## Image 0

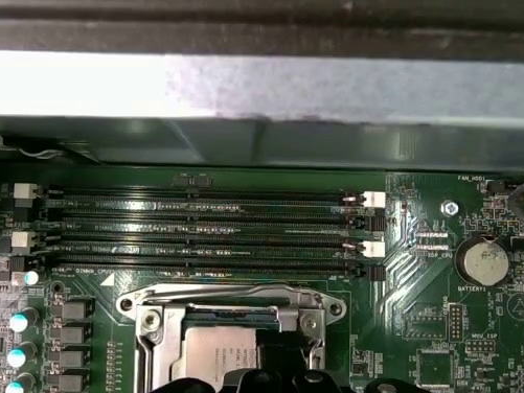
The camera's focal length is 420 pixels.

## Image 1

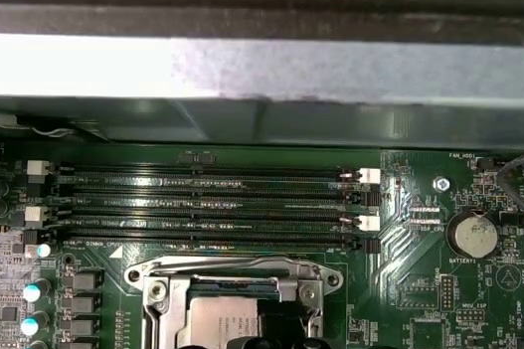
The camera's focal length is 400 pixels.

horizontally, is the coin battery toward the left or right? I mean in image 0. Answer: right
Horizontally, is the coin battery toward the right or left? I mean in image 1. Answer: right
